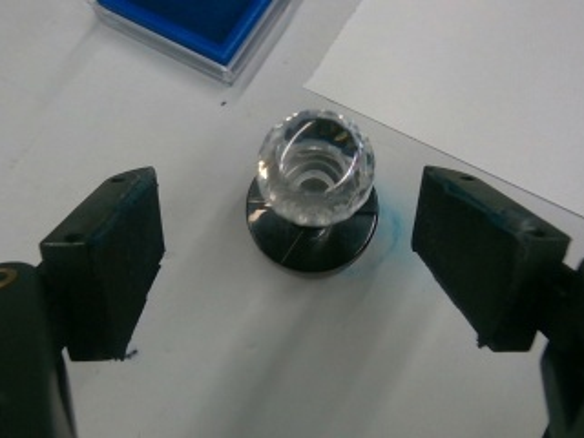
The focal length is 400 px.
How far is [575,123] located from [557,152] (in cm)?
1.8

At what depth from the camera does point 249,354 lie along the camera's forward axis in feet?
0.548

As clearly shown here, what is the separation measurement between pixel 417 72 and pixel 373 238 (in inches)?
3.43

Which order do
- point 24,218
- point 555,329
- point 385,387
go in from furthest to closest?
point 24,218 > point 385,387 > point 555,329

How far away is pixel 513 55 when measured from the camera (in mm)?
199

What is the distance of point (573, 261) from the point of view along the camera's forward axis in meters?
0.173

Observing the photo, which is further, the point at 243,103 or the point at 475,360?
the point at 243,103

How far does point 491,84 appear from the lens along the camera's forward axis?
19.5 centimetres

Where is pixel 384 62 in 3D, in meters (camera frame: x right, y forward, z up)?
(0.046, 0.200, 0.078)

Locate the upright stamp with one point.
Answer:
(314, 192)

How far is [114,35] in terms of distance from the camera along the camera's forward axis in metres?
0.211

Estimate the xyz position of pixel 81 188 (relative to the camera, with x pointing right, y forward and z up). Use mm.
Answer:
(-103, 188, 15)

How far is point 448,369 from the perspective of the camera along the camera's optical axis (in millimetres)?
164

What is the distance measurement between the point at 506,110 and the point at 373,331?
0.397ft

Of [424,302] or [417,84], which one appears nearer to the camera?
[424,302]

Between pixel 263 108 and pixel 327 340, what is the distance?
0.113m

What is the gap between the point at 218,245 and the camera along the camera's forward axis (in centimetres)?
17.9

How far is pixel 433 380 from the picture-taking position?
16.3 centimetres
